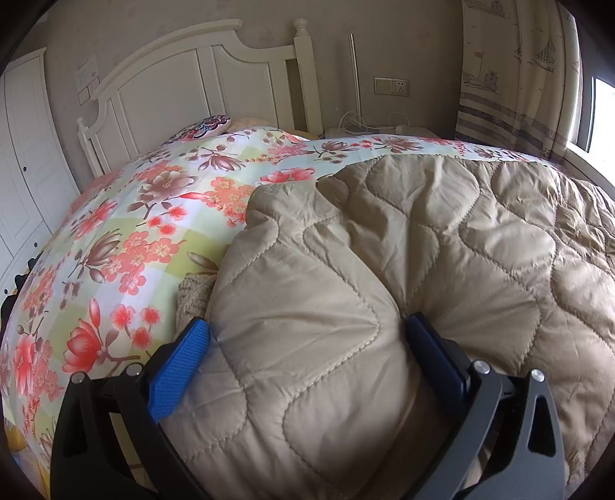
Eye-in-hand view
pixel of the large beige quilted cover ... (x=461, y=239)
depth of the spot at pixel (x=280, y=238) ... 4.7 inches.
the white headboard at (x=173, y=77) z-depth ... 30.2 inches.
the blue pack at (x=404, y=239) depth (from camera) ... No blue pack visible.
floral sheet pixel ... (x=134, y=230)
